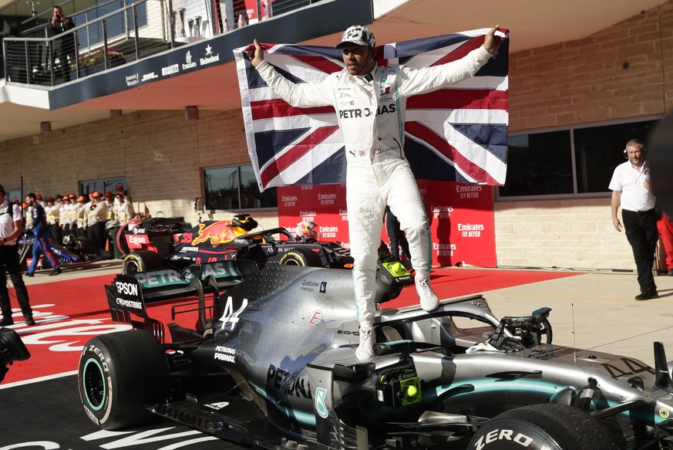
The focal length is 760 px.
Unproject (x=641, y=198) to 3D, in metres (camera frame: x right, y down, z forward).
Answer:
(3.54, -0.31, 8.87)

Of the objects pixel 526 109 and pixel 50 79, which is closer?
pixel 526 109

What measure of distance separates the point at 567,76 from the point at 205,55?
6.35 metres

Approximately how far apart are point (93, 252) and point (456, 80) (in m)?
16.4

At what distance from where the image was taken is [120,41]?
22203 millimetres

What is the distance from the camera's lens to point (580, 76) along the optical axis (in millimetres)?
12039

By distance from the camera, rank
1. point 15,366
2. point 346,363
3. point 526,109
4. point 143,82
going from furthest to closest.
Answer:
point 143,82, point 526,109, point 15,366, point 346,363

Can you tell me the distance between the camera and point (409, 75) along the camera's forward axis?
4.63 metres

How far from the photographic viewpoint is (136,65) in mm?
15820

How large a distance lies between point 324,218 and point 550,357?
13697 mm

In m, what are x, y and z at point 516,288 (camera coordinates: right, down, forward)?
(2.52, 0.88, 10.62)

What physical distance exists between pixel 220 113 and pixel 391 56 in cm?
1446

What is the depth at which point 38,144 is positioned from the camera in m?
27.0

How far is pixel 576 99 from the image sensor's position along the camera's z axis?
12.1m

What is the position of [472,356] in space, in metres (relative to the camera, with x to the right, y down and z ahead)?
(0.64, 0.62, 3.58)

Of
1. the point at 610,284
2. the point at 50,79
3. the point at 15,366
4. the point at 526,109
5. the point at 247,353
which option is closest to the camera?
the point at 247,353

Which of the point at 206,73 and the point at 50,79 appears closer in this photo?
the point at 206,73

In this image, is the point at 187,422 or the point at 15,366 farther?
the point at 15,366

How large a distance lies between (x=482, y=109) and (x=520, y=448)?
329 centimetres

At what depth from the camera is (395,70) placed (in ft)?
15.2

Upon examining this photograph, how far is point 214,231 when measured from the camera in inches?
501

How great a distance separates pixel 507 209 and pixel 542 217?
705 millimetres

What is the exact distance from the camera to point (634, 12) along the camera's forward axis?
11031mm
